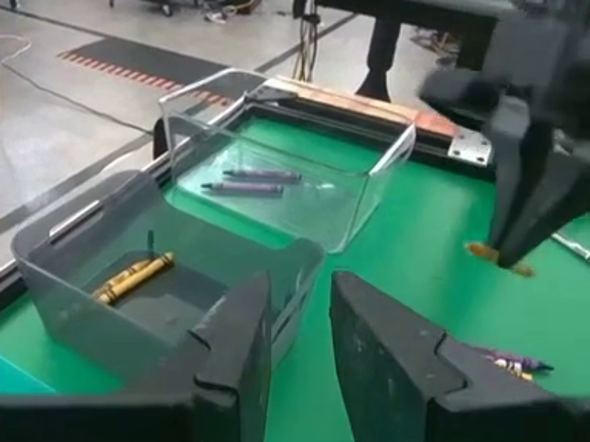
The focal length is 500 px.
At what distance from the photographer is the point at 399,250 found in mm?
515

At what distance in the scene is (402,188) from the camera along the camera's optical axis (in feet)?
2.01

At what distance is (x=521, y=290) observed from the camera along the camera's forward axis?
1.600 feet

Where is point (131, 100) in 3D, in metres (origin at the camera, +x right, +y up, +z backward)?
(-0.912, 0.670, -2.700)

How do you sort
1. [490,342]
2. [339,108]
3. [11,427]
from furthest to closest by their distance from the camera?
1. [339,108]
2. [490,342]
3. [11,427]

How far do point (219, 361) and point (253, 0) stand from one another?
4.50 m

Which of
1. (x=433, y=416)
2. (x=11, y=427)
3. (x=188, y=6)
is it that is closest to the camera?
(x=11, y=427)

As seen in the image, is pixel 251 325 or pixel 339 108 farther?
pixel 339 108

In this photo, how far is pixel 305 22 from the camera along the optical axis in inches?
43.81

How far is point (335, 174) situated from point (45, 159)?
6.761 feet

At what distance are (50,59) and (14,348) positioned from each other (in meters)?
3.21

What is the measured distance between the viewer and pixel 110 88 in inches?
109.50

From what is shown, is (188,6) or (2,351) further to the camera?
(188,6)

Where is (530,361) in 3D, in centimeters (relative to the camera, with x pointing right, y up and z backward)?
(18.5, -11.0, -41.0)

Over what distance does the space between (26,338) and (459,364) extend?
1.264 ft

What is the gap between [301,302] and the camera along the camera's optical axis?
1.154ft

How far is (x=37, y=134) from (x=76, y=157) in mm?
309

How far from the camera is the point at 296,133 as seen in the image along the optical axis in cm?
70.4

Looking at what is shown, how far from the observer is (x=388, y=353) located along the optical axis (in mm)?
71

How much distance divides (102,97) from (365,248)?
2.55m

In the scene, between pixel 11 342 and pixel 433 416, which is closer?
pixel 433 416

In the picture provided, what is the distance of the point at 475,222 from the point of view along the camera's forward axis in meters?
0.57

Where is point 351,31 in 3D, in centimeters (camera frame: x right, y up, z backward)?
(46.0, 154.9, -406.6)
